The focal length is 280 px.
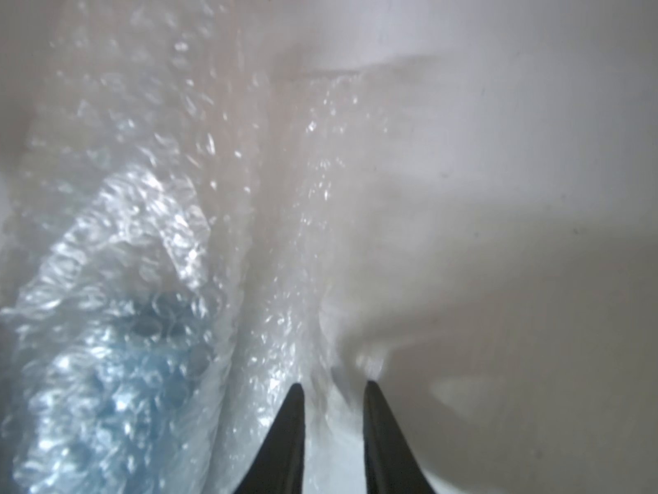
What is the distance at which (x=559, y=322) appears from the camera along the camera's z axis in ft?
0.26

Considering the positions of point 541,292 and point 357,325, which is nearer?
point 541,292

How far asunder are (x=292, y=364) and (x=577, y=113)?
119 millimetres

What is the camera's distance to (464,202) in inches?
3.39

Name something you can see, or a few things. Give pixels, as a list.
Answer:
- bubble wrap (279, 299)
- bluish vase (129, 384)

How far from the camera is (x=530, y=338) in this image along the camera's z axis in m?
0.08

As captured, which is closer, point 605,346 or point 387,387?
point 605,346

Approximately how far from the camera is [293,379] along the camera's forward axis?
0.363 feet

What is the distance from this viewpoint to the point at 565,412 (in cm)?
8.0

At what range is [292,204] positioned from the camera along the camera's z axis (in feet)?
0.34

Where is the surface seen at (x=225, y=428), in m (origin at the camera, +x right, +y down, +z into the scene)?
(-0.045, 0.074, 0.121)

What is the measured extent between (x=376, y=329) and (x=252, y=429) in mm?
69

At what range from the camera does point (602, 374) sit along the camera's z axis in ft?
0.25

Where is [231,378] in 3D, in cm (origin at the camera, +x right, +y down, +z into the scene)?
(-4.2, 5.2, 11.8)

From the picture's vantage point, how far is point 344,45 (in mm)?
95

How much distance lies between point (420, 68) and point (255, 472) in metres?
0.11
